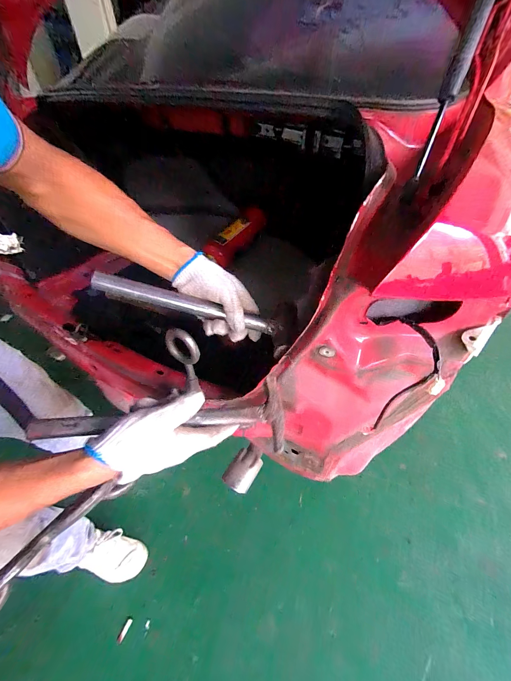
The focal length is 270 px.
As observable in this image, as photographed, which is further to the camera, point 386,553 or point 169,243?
point 386,553

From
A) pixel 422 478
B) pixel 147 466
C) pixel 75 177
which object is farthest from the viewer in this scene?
pixel 422 478

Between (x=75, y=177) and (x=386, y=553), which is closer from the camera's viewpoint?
(x=75, y=177)

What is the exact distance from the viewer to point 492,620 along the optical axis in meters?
0.744

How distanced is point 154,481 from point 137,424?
908 mm

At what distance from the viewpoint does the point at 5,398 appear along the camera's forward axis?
0.525m

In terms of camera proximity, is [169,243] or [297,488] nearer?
[169,243]

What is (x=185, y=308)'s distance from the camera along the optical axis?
41.2cm

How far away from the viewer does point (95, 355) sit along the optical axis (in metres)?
0.604

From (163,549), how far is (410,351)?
3.095 ft

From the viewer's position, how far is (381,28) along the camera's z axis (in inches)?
20.38

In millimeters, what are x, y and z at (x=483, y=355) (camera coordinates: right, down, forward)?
(1100, 73, 1291)

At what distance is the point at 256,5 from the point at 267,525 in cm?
140.5

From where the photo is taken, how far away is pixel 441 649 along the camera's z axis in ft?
2.329

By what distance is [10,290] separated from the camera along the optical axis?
0.805 m

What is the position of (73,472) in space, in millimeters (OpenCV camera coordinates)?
(-178, 130, 263)

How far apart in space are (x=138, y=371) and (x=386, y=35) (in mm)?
835

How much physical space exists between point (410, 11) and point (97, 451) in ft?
2.792

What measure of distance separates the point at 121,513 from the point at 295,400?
0.831m

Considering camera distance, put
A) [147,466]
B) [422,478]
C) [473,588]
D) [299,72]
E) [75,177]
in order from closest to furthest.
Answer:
1. [147,466]
2. [75,177]
3. [299,72]
4. [473,588]
5. [422,478]

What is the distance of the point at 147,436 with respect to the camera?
0.961 ft

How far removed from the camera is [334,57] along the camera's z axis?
601 mm

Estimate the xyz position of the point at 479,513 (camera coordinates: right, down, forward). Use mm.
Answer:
(769, 595, 923)
